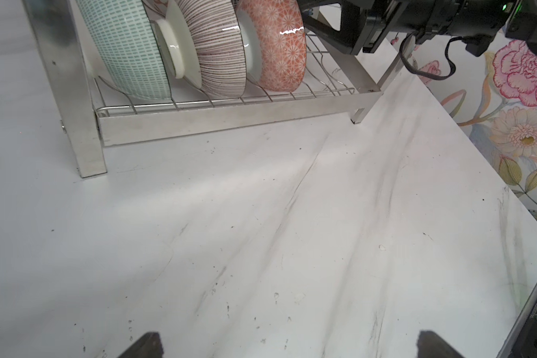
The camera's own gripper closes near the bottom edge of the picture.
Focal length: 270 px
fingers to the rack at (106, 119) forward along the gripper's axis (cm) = 14
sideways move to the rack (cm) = left 13
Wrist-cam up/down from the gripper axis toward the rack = up
